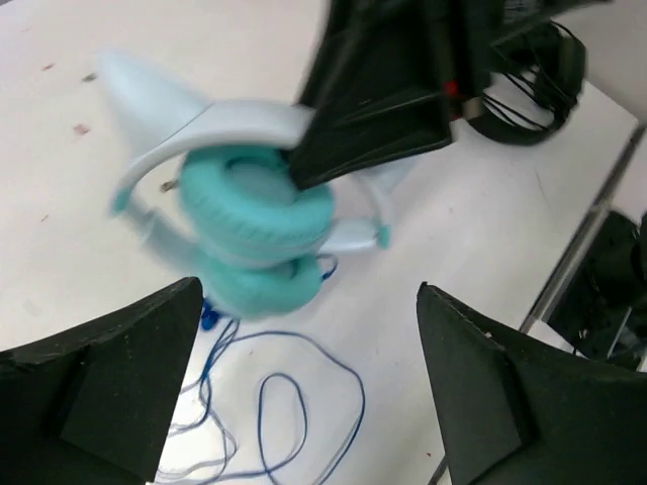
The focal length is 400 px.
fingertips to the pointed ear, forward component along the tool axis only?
About 8.2 centimetres
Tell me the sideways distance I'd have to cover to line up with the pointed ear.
7.3 centimetres left
